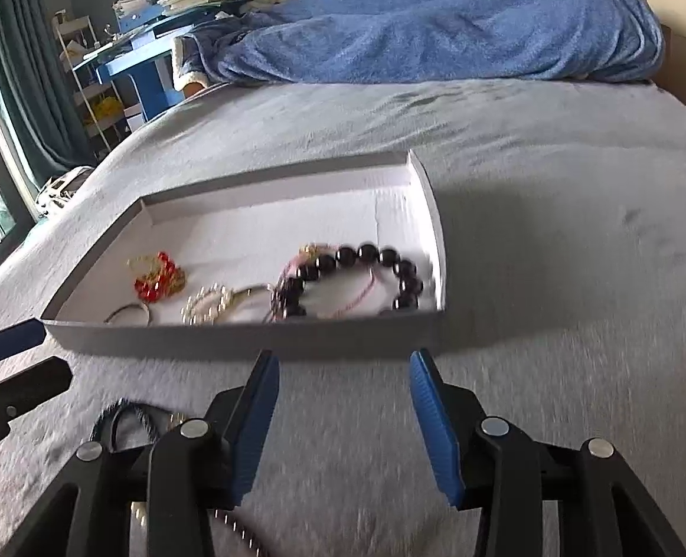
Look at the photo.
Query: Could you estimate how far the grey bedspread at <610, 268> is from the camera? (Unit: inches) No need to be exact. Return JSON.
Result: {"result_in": 8}
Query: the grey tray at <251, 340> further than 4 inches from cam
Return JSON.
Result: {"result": true}
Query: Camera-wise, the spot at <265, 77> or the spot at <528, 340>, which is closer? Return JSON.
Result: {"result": "spot at <528, 340>"}
